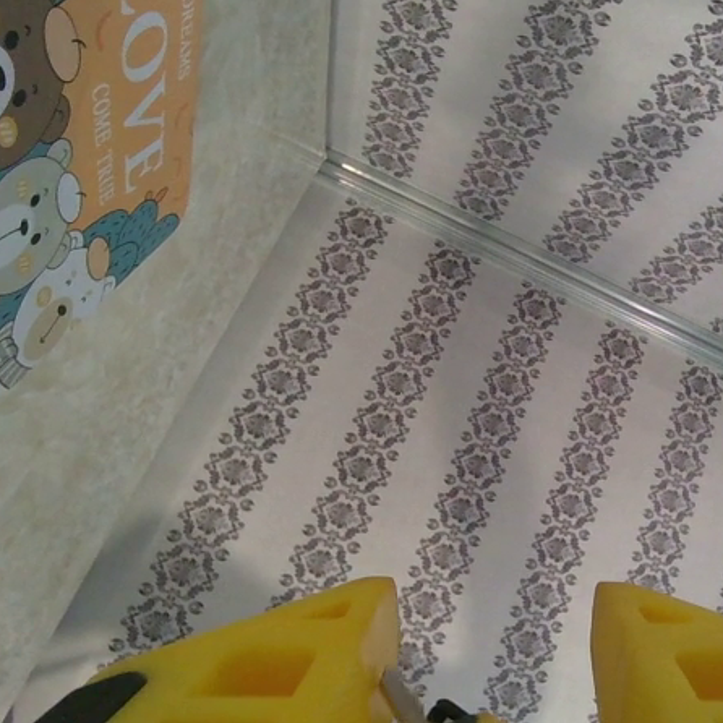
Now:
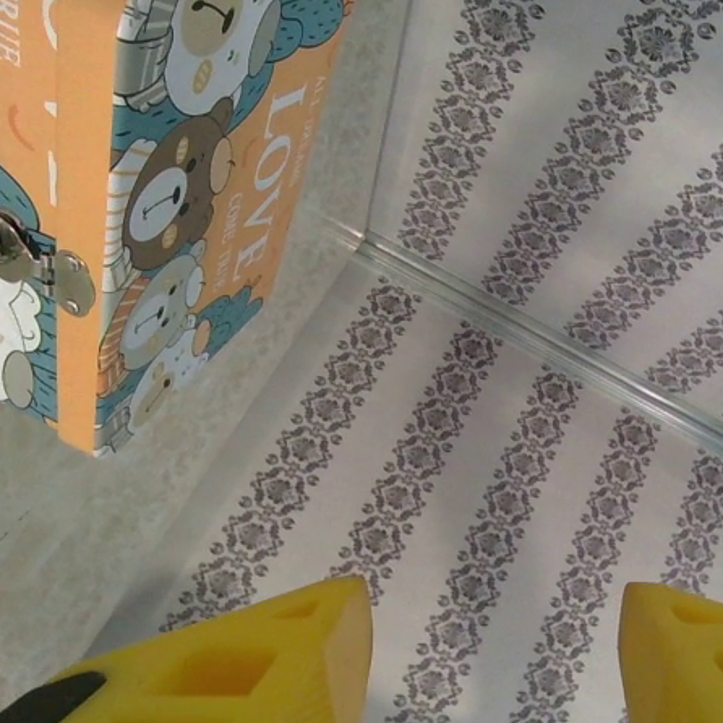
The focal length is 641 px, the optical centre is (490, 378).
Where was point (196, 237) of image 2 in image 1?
[53, 136]
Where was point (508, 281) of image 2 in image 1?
[481, 195]
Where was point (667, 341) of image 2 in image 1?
[649, 249]
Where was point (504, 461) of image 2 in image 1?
[488, 382]
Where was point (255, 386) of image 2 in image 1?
[221, 320]
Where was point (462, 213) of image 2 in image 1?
[426, 123]
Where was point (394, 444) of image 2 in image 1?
[373, 372]
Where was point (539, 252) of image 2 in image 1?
[510, 160]
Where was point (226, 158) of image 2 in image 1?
[68, 35]
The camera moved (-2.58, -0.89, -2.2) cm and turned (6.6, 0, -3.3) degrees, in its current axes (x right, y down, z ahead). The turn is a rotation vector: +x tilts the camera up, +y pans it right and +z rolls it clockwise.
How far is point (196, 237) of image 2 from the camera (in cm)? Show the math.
Match in image 1: (53, 136)
Lens distortion: small
Corrected for the turn = (53, 136) rotated by (-6.6, 0, 3.3) degrees = (81, 194)
Shift in x = 81 − 196 = -115 px
Pixels from centre = 81 − 490 = -409 px
Depth = (focal length × move right − pixels from centre × move ahead) / shift = (641 × (-2.58) − (-409) × (-2.2)) / (-115) = (-1653.78 − 899.8) / (-115) = -2553.58 / (-115) = 22.2 cm
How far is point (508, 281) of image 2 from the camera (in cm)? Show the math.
Match in image 1: (481, 195)
Lens distortion: small
Corrected for the turn = (481, 195) rotated by (-6.6, 0, 3.3) degrees = (489, 272)
Shift in x = 489 − 508 = -19 px
Pixels from centre = 489 − 490 = -1 px
Depth = (focal length × move right − pixels from centre × move ahead) / shift = (641 × (-2.58) − (-1) × (-2.2)) / (-19) = (-1653.78 − 2.2) / (-19) = -1655.98 / (-19) = 87.2 cm
